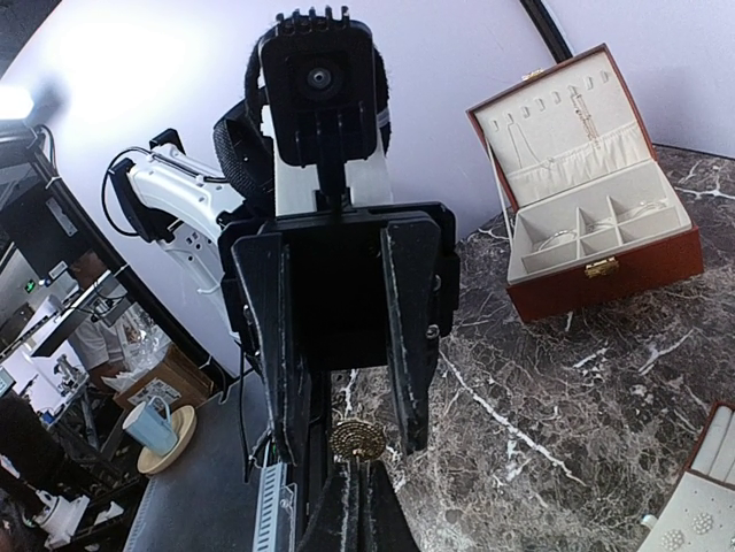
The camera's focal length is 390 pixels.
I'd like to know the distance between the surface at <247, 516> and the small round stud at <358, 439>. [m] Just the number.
0.475
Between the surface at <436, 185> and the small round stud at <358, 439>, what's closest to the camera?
small round stud at <358, 439>
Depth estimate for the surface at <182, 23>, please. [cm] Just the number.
58.7
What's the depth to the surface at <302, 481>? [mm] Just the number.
455
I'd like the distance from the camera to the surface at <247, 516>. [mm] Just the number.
450
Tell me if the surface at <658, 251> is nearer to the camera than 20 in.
yes
